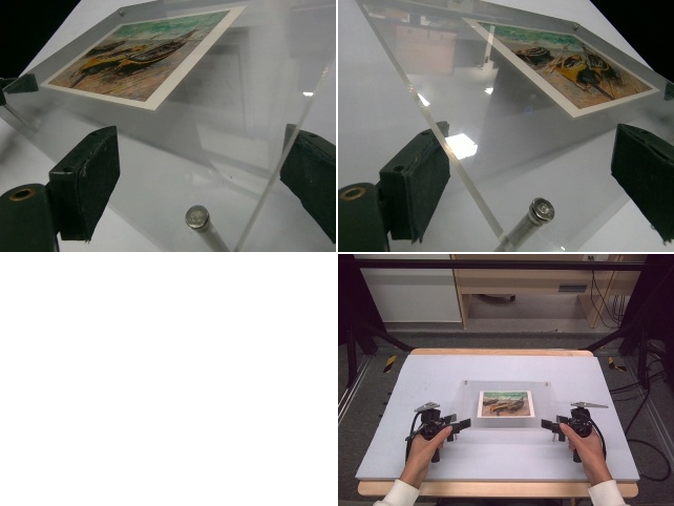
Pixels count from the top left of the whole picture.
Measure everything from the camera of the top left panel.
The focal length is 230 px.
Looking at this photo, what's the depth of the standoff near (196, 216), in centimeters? 7.1 cm.
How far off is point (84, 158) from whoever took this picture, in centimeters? 7.2 cm.
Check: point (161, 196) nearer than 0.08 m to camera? No.
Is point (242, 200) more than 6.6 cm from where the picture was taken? Yes.
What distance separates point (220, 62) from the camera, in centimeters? 20.0 cm.
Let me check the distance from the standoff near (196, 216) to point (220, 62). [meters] 0.159 m.
